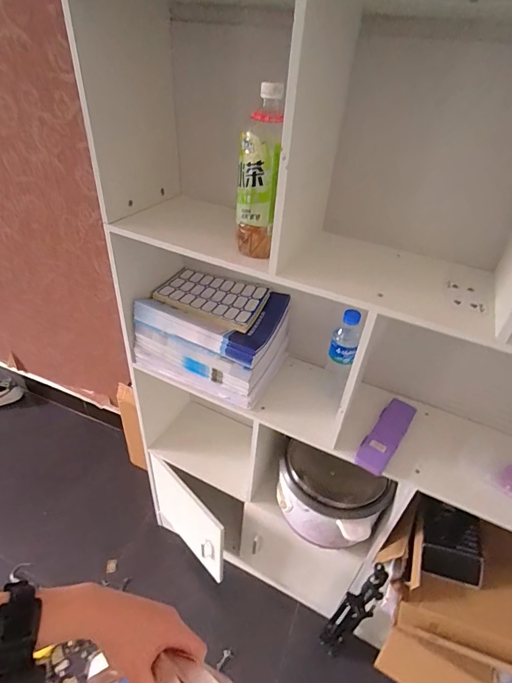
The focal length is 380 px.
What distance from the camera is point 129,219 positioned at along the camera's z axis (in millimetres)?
721

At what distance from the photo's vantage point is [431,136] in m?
0.58

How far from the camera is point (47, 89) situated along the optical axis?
3.047 ft

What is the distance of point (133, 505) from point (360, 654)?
0.85m

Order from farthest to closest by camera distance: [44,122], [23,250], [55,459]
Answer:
[55,459]
[23,250]
[44,122]

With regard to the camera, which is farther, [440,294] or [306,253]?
[306,253]

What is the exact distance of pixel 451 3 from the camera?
0.45m

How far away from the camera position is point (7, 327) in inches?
64.51

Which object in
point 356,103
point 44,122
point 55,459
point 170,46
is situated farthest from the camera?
point 55,459

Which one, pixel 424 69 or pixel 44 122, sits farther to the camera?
pixel 44 122

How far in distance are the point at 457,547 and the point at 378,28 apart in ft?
2.77

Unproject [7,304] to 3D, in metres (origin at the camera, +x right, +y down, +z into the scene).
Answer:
(-1.031, -0.155, 1.558)

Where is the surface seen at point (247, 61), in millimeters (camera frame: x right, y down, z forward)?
(-16, -528, 709)

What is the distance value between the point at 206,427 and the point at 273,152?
2.704 feet

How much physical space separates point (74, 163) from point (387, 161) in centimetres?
82.4

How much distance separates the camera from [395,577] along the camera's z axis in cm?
79.7

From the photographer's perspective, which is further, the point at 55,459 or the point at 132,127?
the point at 55,459

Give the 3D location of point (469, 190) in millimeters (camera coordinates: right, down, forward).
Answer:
(345, -243, 608)

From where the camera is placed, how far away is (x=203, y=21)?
0.58 metres

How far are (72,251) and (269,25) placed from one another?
2.834 feet

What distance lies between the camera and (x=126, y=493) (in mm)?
1401

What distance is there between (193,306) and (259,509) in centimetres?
55.4

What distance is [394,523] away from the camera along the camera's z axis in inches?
29.11
